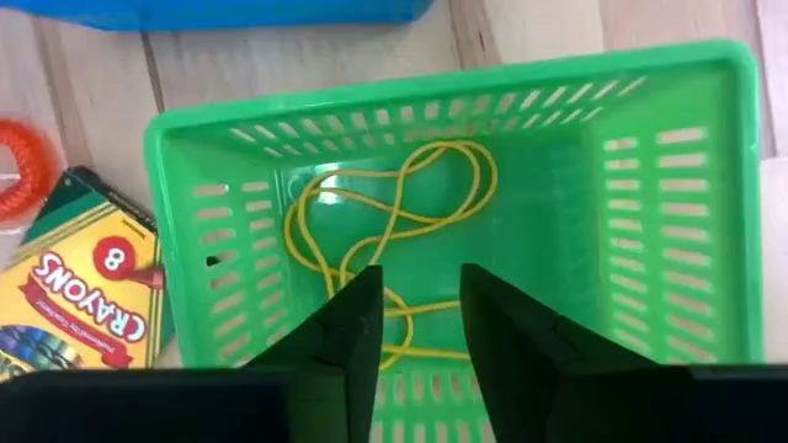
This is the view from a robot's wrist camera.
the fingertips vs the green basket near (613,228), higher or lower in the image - lower
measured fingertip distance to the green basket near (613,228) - 8.2 centimeters
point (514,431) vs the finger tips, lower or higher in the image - lower
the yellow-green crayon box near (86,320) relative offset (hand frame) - left: 13.4 centimeters, then down: 3.8 centimeters, then forward: 4.0 centimeters
